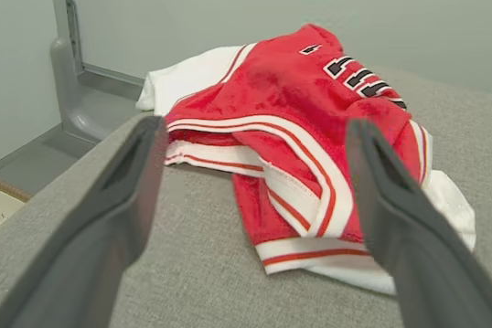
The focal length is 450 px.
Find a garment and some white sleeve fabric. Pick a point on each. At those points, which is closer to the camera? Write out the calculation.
Garment: pixel (256, 101), depth ~ 34.8 cm
White sleeve fabric: pixel (195, 74), depth ~ 43.5 cm
Depths: 34.8 < 43.5
Answer: garment
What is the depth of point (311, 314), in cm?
23.4
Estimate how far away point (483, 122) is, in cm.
40.4
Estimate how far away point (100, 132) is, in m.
0.86
